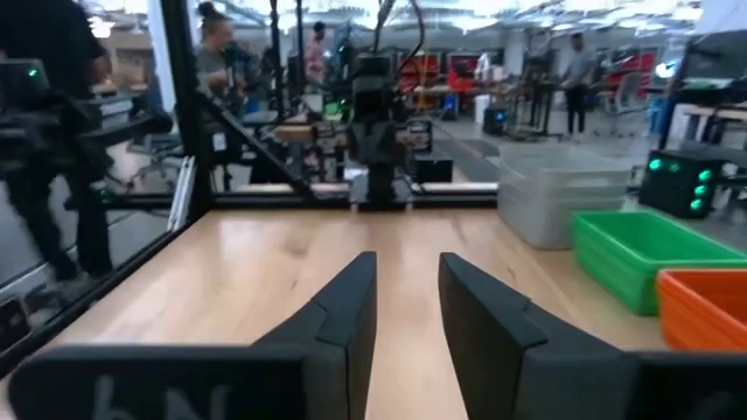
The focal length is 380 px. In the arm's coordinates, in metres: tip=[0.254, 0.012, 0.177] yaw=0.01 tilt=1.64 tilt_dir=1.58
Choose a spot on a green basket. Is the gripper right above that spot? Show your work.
Green basket: pixel (632, 261)
Spot straight below the gripper: below the picture
Offset right in the picture ≈ 0.268 m
Offset up in the picture ≈ 0.274 m
Picture right, in the arm's axes = (cos(yaw), sin(yaw)) = (cos(0.01), sin(0.01)) = (1.000, 0.010)
Picture up, in the arm's axes = (-sin(yaw), cos(yaw)) = (-0.010, 1.000)
Move = offset right · picture right + offset up · picture up = 0.268 · (1.000, 0.010) + 0.274 · (-0.010, 1.000) = (0.265, 0.277) m
New position = tip + move = (0.254, 0.012) + (0.265, 0.277) = (0.519, 0.289) m
Distance to move = √(0.265² + 0.277²) = 0.383 m
Lined up (within 0.02 m)? 0.383 ≥ 0.02, so no
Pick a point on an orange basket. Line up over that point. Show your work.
Orange basket: pixel (702, 320)
Spot straight below the gripper: below the picture
Offset right in the picture ≈ 0.263 m
Offset up in the picture ≈ 0.175 m
Picture right, in the arm's axes = (cos(yaw), sin(yaw)) = (cos(0.01), sin(0.01)) = (1.000, 0.010)
Picture up, in the arm's axes = (-sin(yaw), cos(yaw)) = (-0.010, 1.000)
Move = offset right · picture right + offset up · picture up = 0.263 · (1.000, 0.010) + 0.175 · (-0.010, 1.000) = (0.261, 0.178) m
New position = tip + move = (0.254, 0.012) + (0.261, 0.178) = (0.515, 0.190) m
Distance to move = √(0.261² + 0.178²) = 0.316 m
Lined up before moving (within 0.02 m)? 0.316 ≥ 0.02, so no
